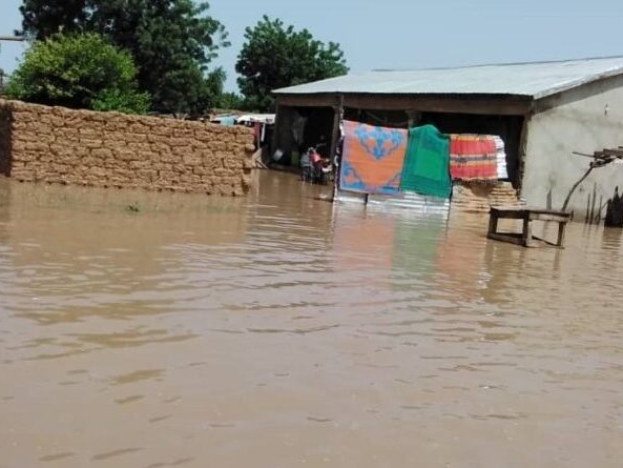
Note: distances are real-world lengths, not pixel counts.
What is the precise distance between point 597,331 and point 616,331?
0.63 ft

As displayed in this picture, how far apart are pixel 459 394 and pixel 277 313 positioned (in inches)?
73.4

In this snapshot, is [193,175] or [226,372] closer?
[226,372]

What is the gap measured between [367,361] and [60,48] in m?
16.4

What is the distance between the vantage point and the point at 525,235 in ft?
39.9

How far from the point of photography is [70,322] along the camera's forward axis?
5341mm

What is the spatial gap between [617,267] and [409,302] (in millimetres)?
4907

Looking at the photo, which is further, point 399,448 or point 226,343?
point 226,343

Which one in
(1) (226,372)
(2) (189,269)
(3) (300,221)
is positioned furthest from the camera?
(3) (300,221)

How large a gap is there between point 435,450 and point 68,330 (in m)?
2.40

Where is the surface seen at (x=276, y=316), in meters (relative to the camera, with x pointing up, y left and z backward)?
(-0.58, 0.25, -6.13)

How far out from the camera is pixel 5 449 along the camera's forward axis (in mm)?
3405

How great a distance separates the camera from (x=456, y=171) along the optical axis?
16.6 meters

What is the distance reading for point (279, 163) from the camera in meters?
28.0

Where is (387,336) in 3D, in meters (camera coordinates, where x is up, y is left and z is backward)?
(-0.69, -0.51, -5.85)

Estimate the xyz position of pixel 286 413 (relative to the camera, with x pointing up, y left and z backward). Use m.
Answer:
(-0.85, 0.12, -4.11)

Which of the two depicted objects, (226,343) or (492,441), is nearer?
(492,441)

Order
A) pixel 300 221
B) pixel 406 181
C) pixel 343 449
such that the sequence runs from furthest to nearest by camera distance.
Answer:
pixel 406 181, pixel 300 221, pixel 343 449

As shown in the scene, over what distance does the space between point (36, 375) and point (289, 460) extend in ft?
4.76

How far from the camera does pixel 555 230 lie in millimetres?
15511

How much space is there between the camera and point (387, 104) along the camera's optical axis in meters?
21.7

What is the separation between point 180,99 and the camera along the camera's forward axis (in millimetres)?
32885

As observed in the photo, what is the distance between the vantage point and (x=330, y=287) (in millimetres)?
7454
